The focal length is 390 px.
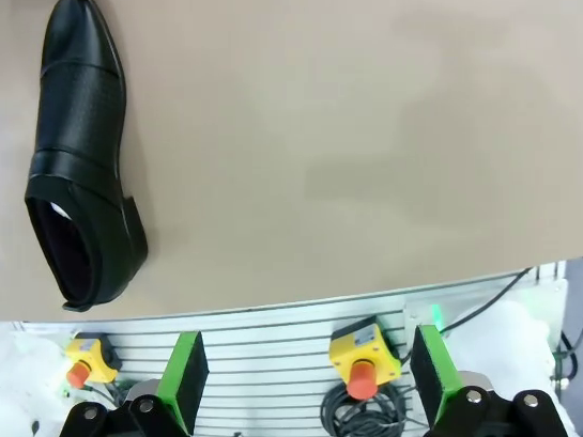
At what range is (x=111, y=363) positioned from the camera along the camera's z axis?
618 mm

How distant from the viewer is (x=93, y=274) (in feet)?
0.929

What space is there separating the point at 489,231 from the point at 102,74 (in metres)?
0.346

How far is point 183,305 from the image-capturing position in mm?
387

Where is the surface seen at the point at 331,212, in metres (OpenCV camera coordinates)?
(0.033, -0.005, 0.321)

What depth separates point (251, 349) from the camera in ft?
1.903

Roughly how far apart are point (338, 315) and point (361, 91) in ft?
1.122

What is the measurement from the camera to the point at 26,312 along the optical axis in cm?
45.1

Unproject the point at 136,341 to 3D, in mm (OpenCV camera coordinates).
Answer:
(-272, 213, 619)

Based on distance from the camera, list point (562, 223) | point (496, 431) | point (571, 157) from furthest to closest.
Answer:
point (562, 223) > point (571, 157) > point (496, 431)

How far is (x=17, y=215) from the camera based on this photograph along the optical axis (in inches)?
15.15

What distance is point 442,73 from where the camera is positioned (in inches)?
10.33

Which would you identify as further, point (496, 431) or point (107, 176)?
point (107, 176)

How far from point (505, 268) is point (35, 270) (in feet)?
1.731

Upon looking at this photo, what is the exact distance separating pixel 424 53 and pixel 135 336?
0.606 meters

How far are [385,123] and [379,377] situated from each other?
1.130 ft

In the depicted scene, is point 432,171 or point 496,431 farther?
point 432,171

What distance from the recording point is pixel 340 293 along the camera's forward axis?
35.0 cm

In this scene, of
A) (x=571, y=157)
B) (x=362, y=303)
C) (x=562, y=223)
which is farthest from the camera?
(x=362, y=303)

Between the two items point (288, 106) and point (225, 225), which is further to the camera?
point (225, 225)

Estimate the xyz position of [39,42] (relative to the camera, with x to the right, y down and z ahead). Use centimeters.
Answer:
(-25.1, -17.6, 29.9)

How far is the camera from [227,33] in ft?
0.908
